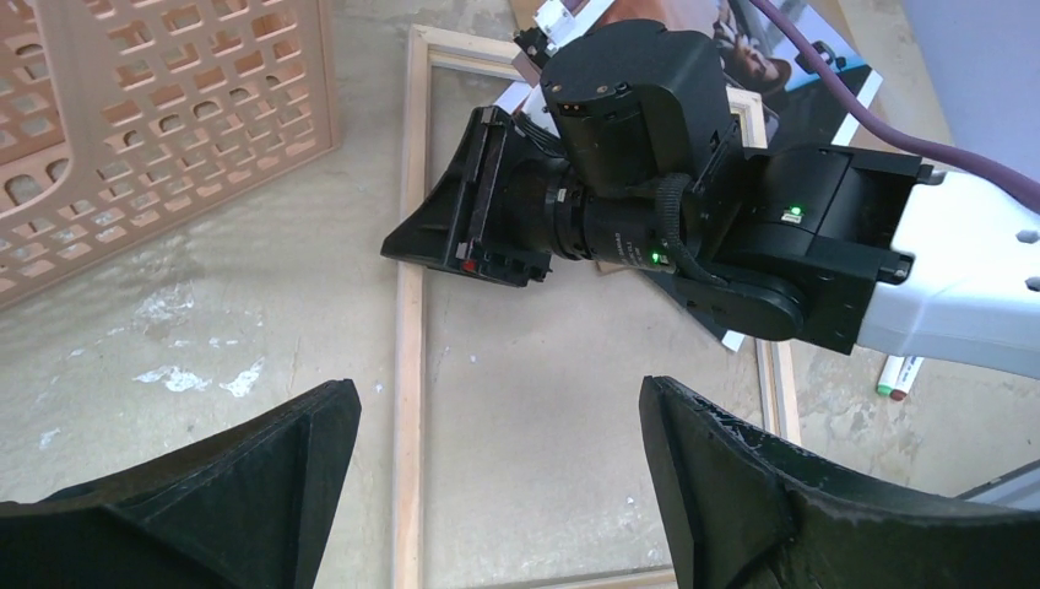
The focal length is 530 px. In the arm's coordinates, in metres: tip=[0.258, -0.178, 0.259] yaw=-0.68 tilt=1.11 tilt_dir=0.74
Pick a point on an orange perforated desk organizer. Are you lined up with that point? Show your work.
Orange perforated desk organizer: pixel (167, 95)
Going straight down, the gripper lands at: (414, 419)
Offset right in the image: about -0.140 m
Offset up in the image: about 0.149 m
Image right, in the arm's axes = (cos(yaw), sin(yaw)) = (cos(-0.68), sin(-0.68)) = (0.778, -0.629)
Image up, in the arm's axes = (-sin(yaw), cos(yaw)) = (0.629, 0.778)
Move = offset right * image right + offset up * image up = -0.140 * (0.778, -0.629) + 0.149 * (0.629, 0.778) = (-0.015, 0.204) m
New position = tip + move = (0.258, -0.178) + (-0.015, 0.204) = (0.243, 0.026) m
Distance to move = sqrt((-0.015)^2 + 0.204^2) = 0.205 m
Lined up (within 0.02 m)? 0.205 >= 0.02, so no
